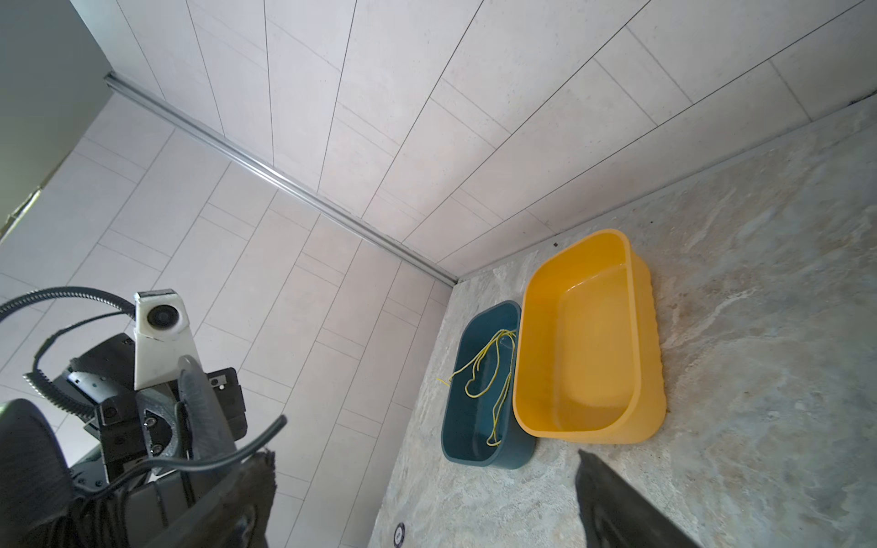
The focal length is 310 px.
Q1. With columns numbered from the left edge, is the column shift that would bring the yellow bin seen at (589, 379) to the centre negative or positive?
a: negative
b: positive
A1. a

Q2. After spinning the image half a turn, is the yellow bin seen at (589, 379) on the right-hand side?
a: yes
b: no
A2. b

